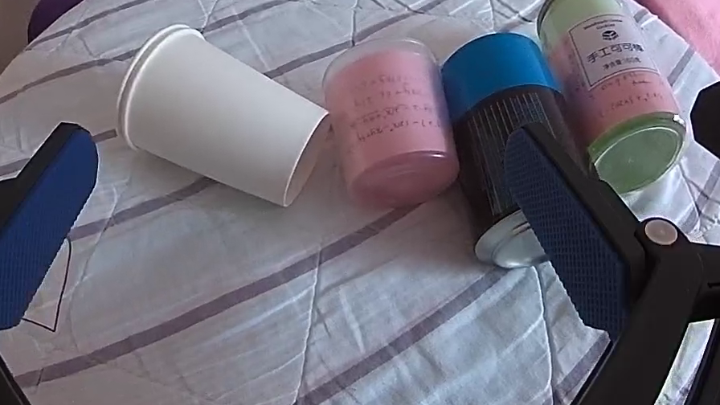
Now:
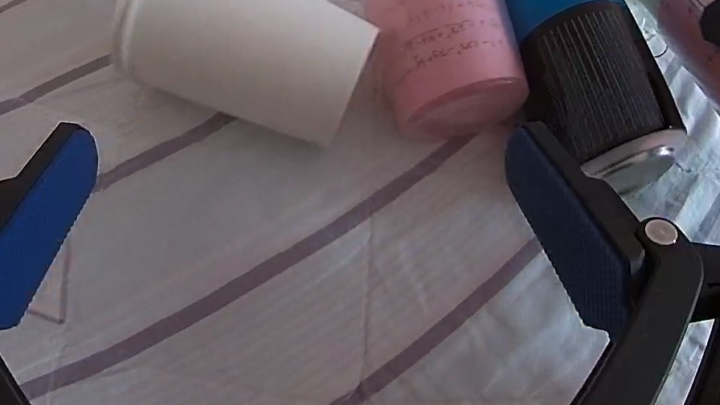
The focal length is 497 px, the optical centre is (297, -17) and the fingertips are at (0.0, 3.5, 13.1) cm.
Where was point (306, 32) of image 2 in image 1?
[267, 113]
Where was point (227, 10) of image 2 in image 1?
[205, 94]
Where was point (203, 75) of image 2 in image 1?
[185, 145]
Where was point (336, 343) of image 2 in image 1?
[279, 365]
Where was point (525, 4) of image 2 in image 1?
[462, 91]
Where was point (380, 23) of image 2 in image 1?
[332, 108]
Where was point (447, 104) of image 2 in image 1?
[381, 173]
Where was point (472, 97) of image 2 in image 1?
[402, 167]
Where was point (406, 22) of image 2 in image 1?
[353, 107]
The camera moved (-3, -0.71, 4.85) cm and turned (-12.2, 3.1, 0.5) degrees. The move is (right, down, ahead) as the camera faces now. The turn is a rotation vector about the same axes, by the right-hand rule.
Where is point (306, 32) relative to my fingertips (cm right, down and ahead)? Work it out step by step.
In image 1: (267, 113)
Lens distortion: small
With the camera's turn undone = (267, 113) rotated by (12.2, -3.1, -0.5) degrees = (242, 5)
Shift in x = 242 - 306 = -64 px
Pixels from centre = 242 - 297 = -55 px
Depth = (focal length × move right - pixels from centre × move ahead) / shift = (497 × (-3) - (-55) × 4.85) / (-64) = (-1491 - (-266.75)) / (-64) = -1224.25 / (-64) = 19.1 cm
Right of the camera = (x - centre x) × depth / focal length = (306 - 297) × 19.1 / 497 = 0.3 cm
Down from the camera = (y - centre y) × depth / focal length = (32 - (-17)) × 19.1 / 497 = 1.9 cm
Offset = (right, down, depth) - fingertips = (0.3, 1.9, 19.1) - (0.0, 3.5, 13.1) = (0.3, -1.6, 6.0) cm
Between the fingers? no
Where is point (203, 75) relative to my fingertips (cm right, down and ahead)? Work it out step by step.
In image 1: (185, 145)
Lens distortion: too large to triangulate
Depth ≈ 18.6 cm
Right of the camera = (x - centre x) × depth / focal length = (203 - 297) × 18.6 / 497 = -3.5 cm
Down from the camera = (y - centre y) × depth / focal length = (75 - (-17)) × 18.6 / 497 = 3.4 cm
Offset = (right, down, depth) - fingertips = (-3.5, 3.4, 18.6) - (0.0, 3.5, 13.1) = (-3.5, -0.1, 5.5) cm
Between the fingers? no
